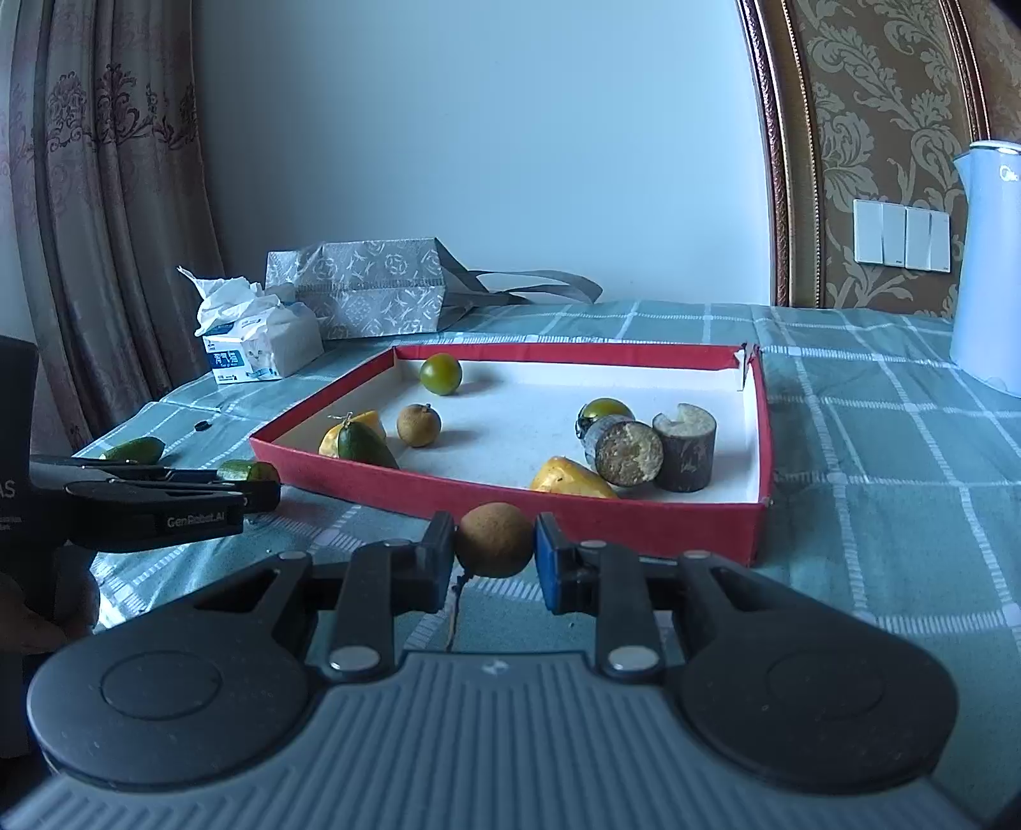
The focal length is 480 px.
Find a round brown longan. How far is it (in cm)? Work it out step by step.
Pixel: (493, 540)
Edges: (494, 502), (494, 578)
Size in the image = 578 - 502 = 76 px
Actual size: about 2.0 cm
Distance from the camera = focal length * actual size / size in the image = 480 * 2.0 / 76 = 12.6 cm
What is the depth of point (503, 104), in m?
0.70
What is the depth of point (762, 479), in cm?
18.8
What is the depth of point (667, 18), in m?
0.52
